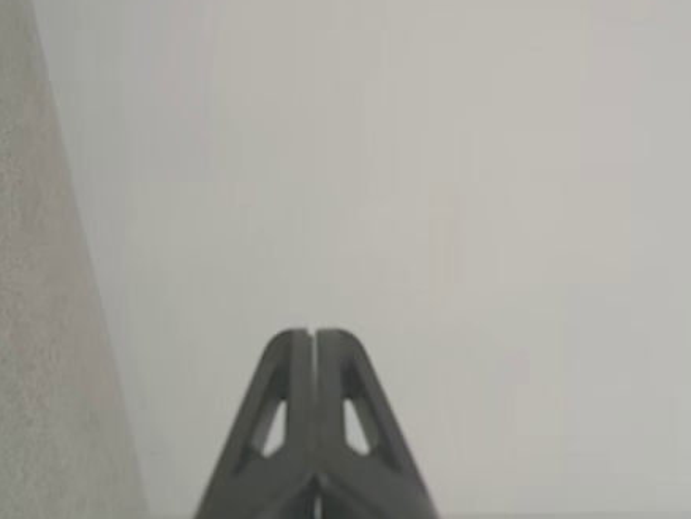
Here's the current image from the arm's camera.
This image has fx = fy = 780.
The distance from the camera to pixel (x=29, y=280) is 332 mm.
The depth of pixel (x=41, y=443) is 344 mm.
Measured from the camera, pixel (x=52, y=418) is 362 mm away.
